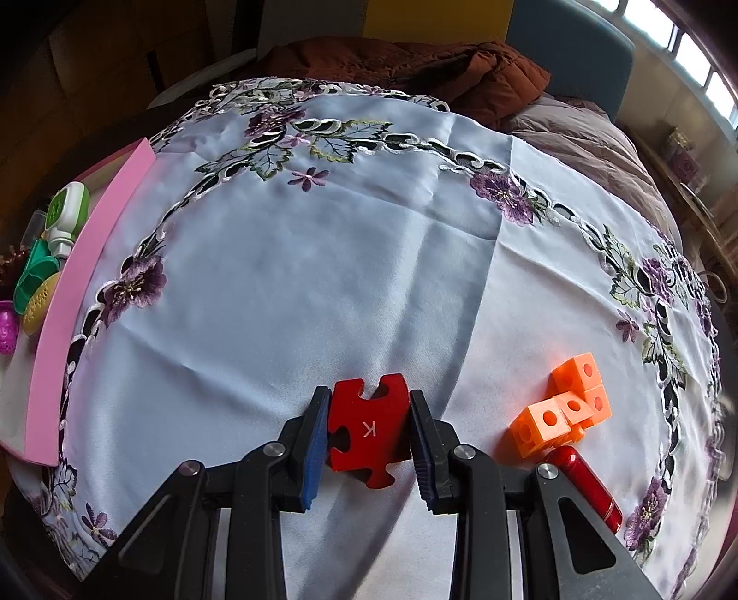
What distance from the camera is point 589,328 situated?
147mm

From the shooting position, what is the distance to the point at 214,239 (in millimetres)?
150

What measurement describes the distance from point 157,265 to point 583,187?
1.294 ft

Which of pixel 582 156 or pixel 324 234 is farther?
pixel 582 156

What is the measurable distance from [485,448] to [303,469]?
87 millimetres

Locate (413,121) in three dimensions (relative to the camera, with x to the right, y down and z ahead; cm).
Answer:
(4.6, -20.0, 22.7)

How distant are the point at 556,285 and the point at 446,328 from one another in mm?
92

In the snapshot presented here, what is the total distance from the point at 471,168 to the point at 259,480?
24.6 cm

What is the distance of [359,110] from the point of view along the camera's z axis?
23.0 centimetres

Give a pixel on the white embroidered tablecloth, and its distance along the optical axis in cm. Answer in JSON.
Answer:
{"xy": [300, 277], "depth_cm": 14.4}

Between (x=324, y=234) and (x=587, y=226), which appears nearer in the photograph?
(x=324, y=234)

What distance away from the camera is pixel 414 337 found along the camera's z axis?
13.6 cm

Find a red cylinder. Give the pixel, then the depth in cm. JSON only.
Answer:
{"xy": [586, 480], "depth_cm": 8.7}

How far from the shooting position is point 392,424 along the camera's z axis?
0.347 ft

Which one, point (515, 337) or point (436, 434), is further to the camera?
point (515, 337)

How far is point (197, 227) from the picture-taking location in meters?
0.153

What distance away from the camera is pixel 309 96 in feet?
0.812

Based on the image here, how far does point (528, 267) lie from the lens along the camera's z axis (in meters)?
0.161

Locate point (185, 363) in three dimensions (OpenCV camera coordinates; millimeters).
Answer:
(-90, 20, 119)

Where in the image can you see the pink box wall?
[79,296]
